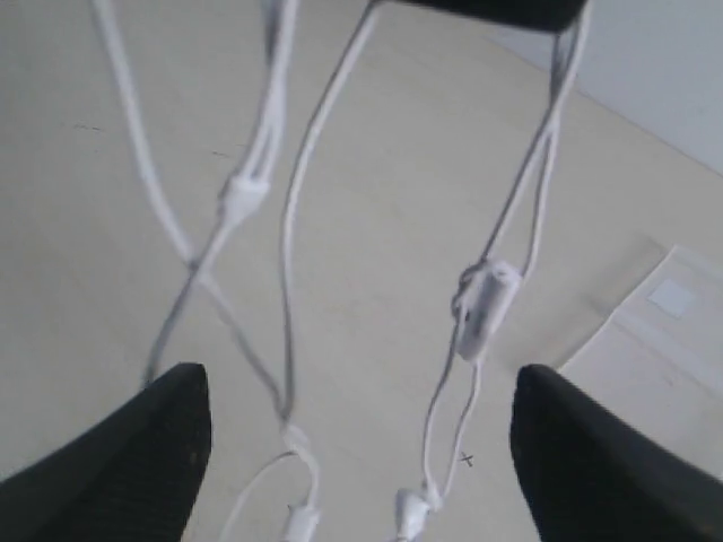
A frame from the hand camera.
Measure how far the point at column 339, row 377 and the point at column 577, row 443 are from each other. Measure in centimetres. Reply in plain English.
Straight-line distance, the point at column 339, row 377 to the point at column 577, row 443: 28.7 centimetres.
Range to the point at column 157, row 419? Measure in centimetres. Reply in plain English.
From where the picture was taken, the point at column 157, row 419 is about 9.2 centimetres away.
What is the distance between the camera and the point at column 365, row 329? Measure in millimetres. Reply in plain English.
The distance between the lens and the point at column 365, row 329 is 394 millimetres.
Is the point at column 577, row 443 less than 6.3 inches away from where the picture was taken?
Yes
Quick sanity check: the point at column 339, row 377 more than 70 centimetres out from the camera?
No
